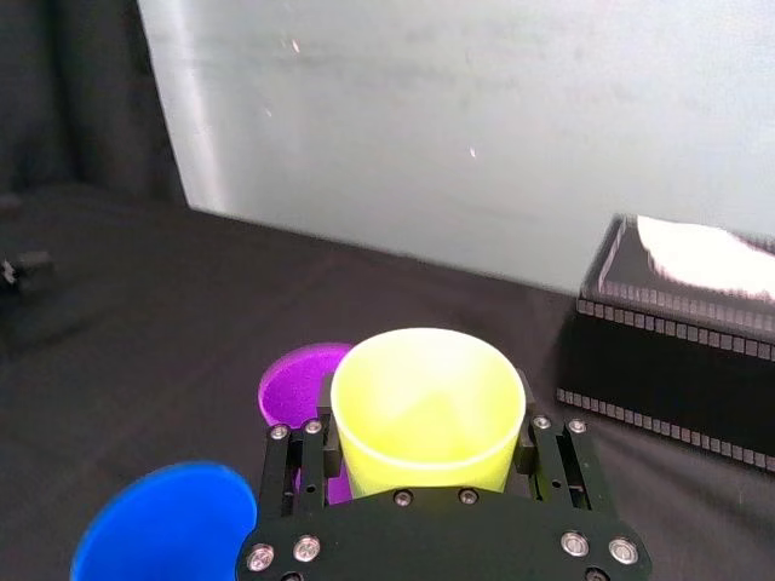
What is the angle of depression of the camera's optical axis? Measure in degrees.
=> 32 degrees
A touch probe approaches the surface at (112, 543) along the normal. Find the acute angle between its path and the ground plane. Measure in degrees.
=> 12 degrees
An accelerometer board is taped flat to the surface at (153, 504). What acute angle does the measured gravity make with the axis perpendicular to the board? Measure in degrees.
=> 82 degrees
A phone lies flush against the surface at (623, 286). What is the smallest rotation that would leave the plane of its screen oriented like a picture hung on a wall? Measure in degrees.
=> 89 degrees
